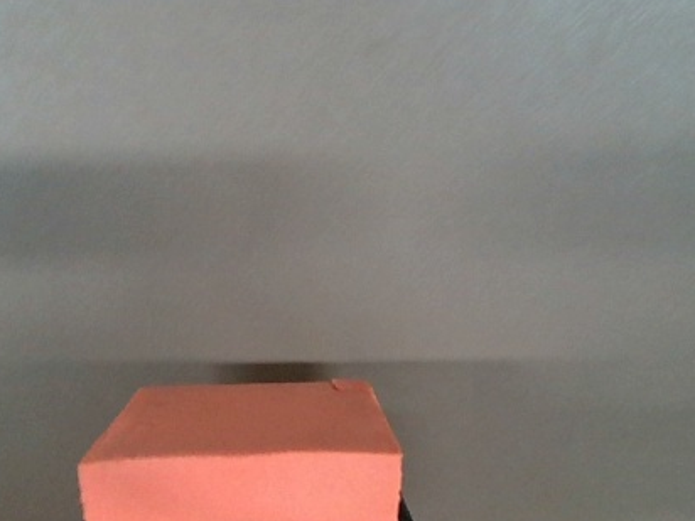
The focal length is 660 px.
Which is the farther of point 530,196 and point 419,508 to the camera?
point 419,508

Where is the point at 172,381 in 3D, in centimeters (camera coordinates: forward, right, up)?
(20.3, -5.6, -3.9)

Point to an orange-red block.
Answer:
[242, 479]

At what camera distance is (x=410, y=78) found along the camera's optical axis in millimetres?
184

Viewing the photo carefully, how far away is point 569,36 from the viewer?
18.2 cm

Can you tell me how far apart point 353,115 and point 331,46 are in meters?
0.020

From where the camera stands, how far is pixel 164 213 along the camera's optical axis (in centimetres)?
19.2

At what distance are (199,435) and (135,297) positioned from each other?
0.080 metres

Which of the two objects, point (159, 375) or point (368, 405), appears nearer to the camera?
point (368, 405)

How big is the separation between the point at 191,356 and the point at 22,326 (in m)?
0.055

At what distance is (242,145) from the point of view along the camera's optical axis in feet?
0.616

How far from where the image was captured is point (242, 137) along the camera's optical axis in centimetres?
18.7

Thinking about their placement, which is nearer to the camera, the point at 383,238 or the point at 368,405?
the point at 368,405

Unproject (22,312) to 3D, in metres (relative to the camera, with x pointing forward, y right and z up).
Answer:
(0.198, -0.103, -0.017)

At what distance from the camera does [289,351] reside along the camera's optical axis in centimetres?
20.1

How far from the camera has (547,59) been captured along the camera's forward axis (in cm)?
18.3

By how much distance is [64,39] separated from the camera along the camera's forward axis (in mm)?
180

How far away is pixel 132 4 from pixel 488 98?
10.3cm
